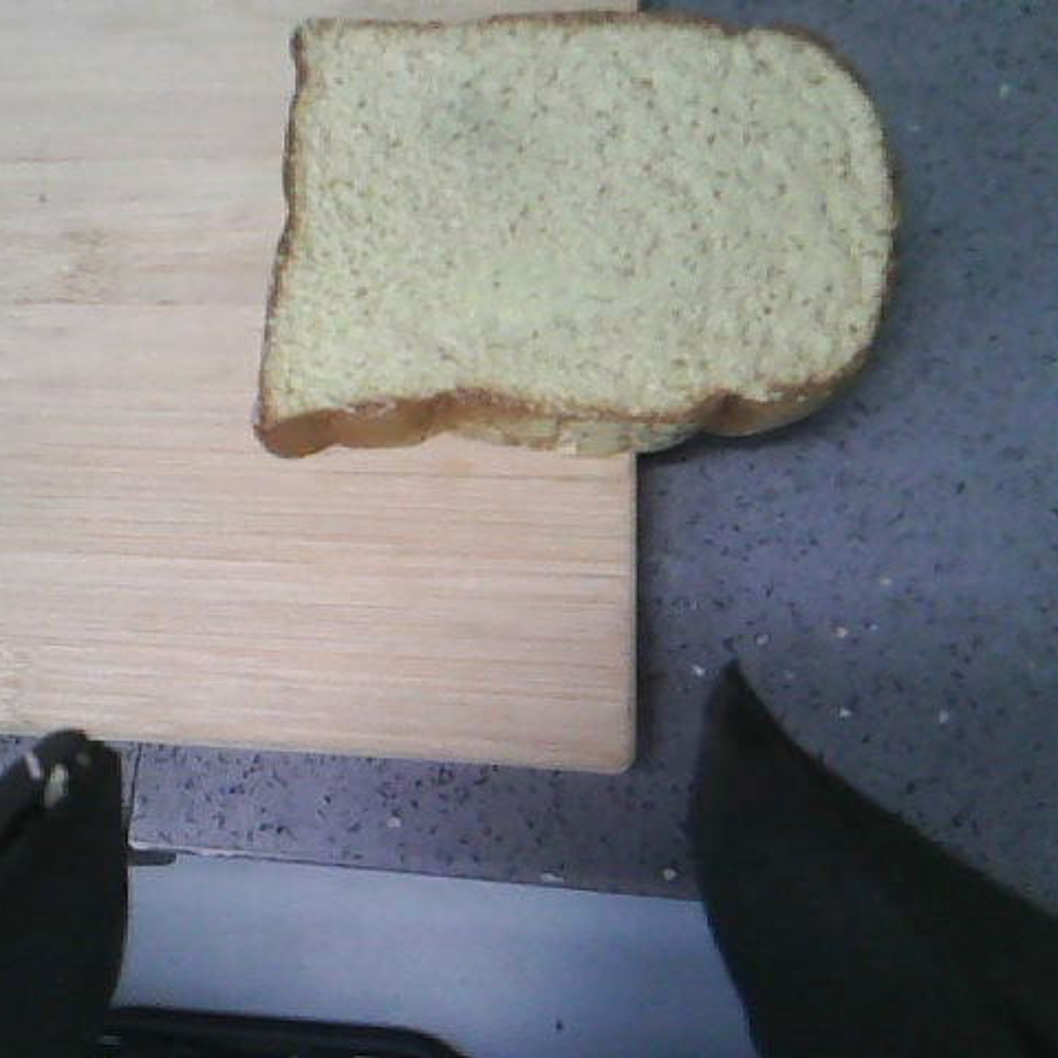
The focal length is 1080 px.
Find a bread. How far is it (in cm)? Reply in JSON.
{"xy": [589, 232], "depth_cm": 24.9}
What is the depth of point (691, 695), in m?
0.24
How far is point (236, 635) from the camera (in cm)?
24.9
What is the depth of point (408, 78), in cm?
27.3
